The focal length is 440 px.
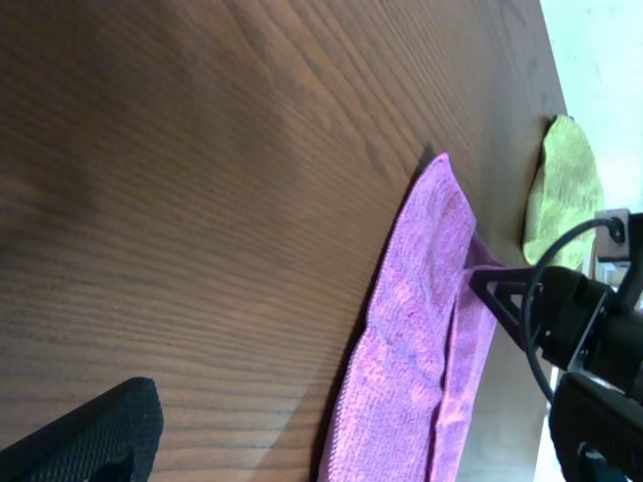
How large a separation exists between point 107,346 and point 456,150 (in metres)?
0.31

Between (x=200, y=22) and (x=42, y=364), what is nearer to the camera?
(x=42, y=364)

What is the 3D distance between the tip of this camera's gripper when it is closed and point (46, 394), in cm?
10.0

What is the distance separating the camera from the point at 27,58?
12.5 centimetres

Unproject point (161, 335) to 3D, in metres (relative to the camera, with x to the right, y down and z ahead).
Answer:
(-0.060, 0.035, 0.166)

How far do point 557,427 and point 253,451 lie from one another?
6.57 inches

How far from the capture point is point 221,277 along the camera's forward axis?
18.5 cm

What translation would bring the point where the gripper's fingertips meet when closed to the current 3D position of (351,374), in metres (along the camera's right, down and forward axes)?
(0.014, 0.047, 0.168)

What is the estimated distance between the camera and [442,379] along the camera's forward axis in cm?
37.8

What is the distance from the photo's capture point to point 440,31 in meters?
0.32

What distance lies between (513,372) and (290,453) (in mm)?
492

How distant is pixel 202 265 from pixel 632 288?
297 millimetres

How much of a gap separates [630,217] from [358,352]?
219 mm

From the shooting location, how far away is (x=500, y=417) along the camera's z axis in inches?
22.85

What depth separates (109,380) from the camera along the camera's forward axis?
0.15 m

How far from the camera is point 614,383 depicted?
0.28 m

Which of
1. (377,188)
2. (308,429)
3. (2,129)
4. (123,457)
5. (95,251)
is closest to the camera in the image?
(123,457)

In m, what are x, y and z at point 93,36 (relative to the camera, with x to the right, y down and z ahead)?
(-0.070, -0.063, 0.137)

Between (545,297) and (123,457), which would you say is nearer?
(123,457)

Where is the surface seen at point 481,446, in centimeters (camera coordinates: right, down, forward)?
(19.8, 25.4, 52.3)

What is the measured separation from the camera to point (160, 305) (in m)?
0.17

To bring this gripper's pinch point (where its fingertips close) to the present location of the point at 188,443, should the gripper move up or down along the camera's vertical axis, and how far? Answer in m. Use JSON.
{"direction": "down", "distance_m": 0.049}

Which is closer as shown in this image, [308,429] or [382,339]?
[308,429]

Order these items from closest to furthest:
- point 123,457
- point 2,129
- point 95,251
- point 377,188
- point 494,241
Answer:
point 123,457 < point 2,129 < point 95,251 < point 377,188 < point 494,241

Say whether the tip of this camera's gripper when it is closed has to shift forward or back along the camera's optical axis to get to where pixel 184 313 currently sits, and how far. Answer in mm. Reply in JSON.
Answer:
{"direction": "forward", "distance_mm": 78}

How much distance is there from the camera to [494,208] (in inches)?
18.32

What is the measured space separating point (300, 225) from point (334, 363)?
9.0 centimetres
